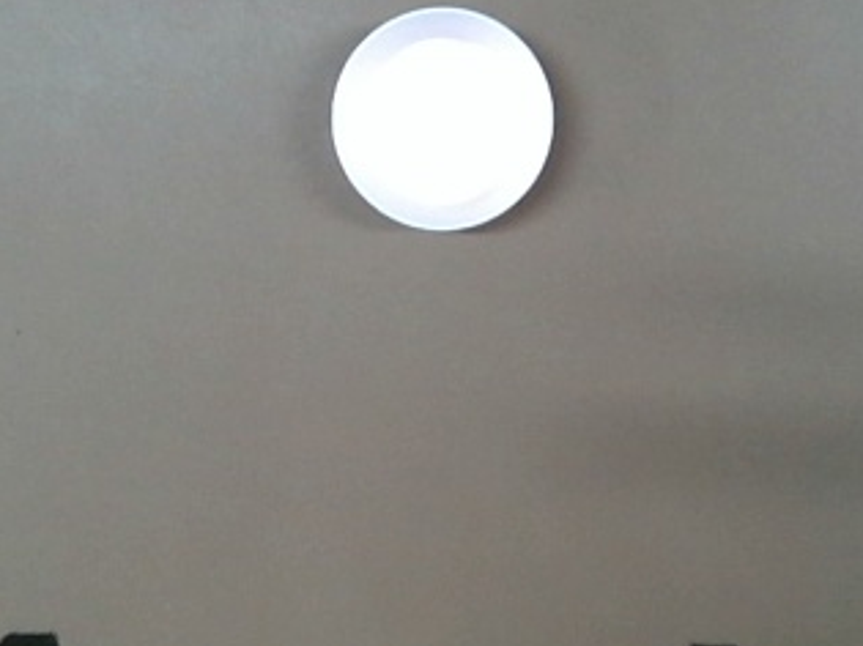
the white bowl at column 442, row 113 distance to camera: 60.9 cm
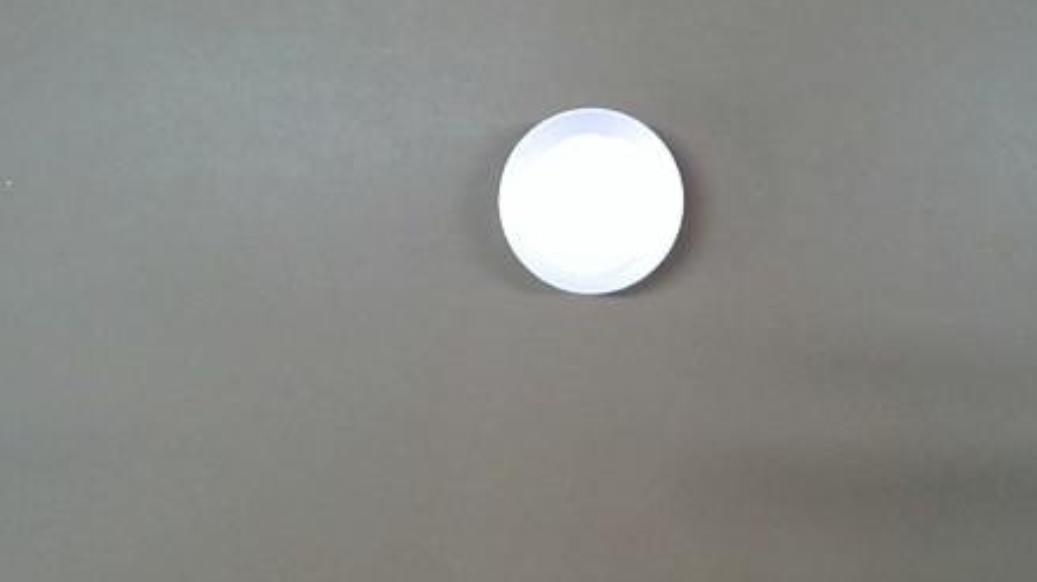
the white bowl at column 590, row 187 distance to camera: 62.8 cm
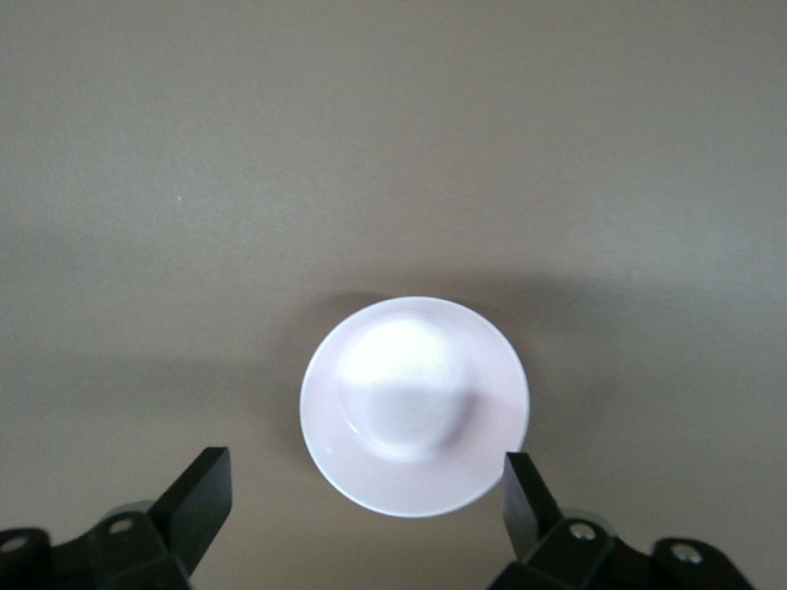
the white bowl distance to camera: 28.6 cm
